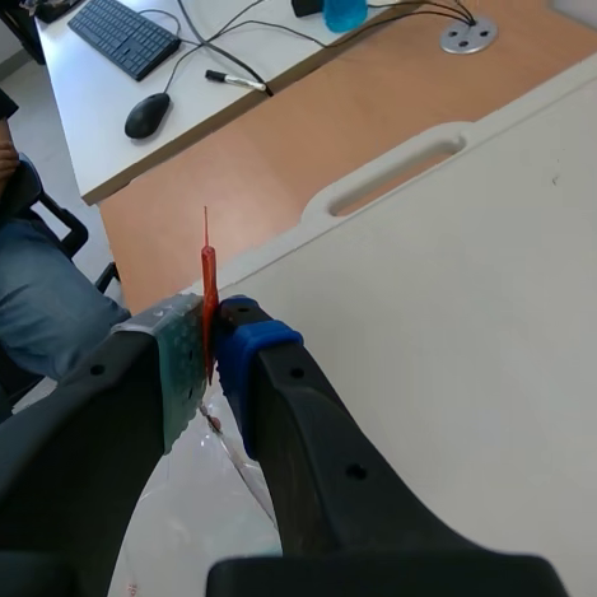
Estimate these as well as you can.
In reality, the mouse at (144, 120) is 53 mm wide.
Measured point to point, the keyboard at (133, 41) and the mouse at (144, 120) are 286 mm apart.
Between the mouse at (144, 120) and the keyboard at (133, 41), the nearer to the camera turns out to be the mouse.
